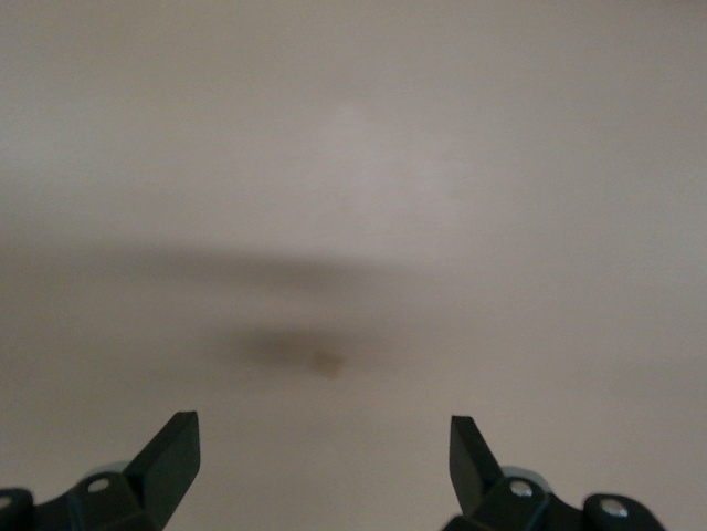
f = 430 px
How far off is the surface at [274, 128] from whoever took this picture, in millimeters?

approx. 401mm

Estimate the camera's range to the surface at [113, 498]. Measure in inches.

approx. 4in

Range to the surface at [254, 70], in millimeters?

approx. 394mm

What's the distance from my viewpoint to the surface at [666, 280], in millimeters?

approx. 432mm

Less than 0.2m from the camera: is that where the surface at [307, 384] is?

no

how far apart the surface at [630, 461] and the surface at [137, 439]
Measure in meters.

approx. 0.52m

